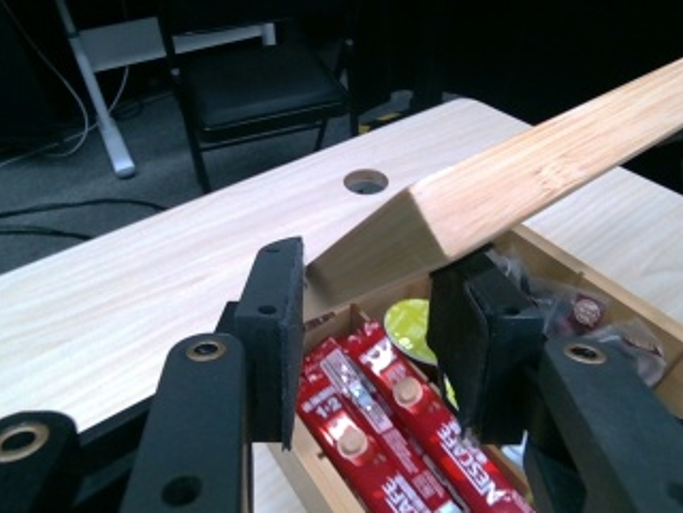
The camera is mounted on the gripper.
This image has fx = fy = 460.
Along the camera's viewing axis, point [534, 266] is 1 ft out.
Looking through the camera, point [182, 195] is about 5 ft away.
The distance from the camera to point [404, 41] is 5 ft.
Measured from the camera, point [139, 65] is 7 ft away.
